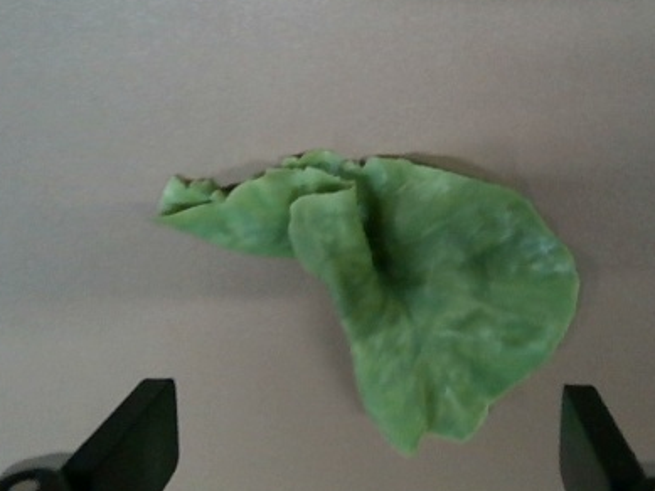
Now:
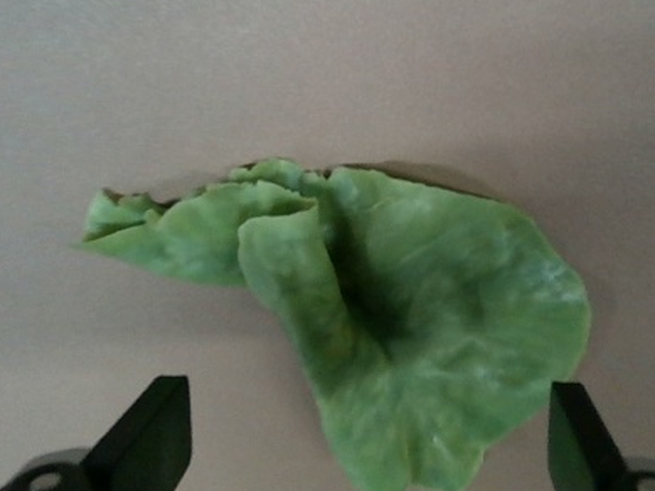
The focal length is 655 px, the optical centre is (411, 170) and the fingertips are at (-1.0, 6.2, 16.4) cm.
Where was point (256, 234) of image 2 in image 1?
[306, 209]
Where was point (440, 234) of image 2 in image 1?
[454, 212]
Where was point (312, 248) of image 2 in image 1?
[350, 221]
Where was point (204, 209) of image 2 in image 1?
[263, 189]
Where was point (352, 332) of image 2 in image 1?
[382, 292]
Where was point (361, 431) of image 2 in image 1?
[387, 377]
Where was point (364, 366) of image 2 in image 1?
[391, 322]
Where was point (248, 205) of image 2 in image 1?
[298, 187]
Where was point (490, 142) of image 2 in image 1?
[496, 137]
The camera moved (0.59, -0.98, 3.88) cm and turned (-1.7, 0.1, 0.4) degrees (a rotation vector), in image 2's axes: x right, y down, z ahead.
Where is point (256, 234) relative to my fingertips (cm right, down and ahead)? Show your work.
In image 1: (306, 209)
Lens distortion: small
With the camera's turn undone = (306, 209) rotated by (1.7, -0.1, -0.4) degrees = (305, 190)
Parallax in x = 305 - 256 = 49 px
Pixels from centre = 305 - 411 = -106 px
Depth = (focal length · move right - pixels from centre · move ahead) / parallax = (655 · 0.59 - (-106) · 3.88) / 49 = (386.45 - (-411.28)) / 49 = 797.73 / 49 = 16.3 cm
Right of the camera = (x - centre x) · depth / focal length = (256 - 411) · 16.3 / 655 = -3.9 cm
Down from the camera = (y - centre y) · depth / focal length = (234 - 170) · 16.3 / 655 = 1.6 cm
From the fingertips = (right, down, depth) - fingertips = (-3.9, 1.6, 16.3) - (-1.0, 6.2, 16.4) = (-2.9, -4.6, -0.1) cm
Between the fingers? no
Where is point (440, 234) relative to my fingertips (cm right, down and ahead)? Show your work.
In image 1: (454, 212)
Lens distortion: small
With the camera's turn undone = (454, 212) rotated by (1.7, -0.1, -0.4) degrees = (453, 192)
Parallax in y = 192 - 234 = -42 px
Pixels from centre = 192 - 170 = 22 px
Depth = (focal length · move down - pixels from centre · move ahead) / parallax = (655 · (-0.98) - 22 · 3.88) / (-42) = (-641.9 - 85.36) / (-42) = -727.26 / (-42) = 17.3 cm
Right of the camera = (x - centre x) · depth / focal length = (440 - 411) · 17.3 / 655 = 0.8 cm
Down from the camera = (y - centre y) · depth / focal length = (234 - 170) · 17.3 / 655 = 1.7 cm
From the fingertips = (right, down, depth) - fingertips = (0.8, 1.7, 17.3) - (-1.0, 6.2, 16.4) = (1.8, -4.5, 0.9) cm
Between the fingers? no
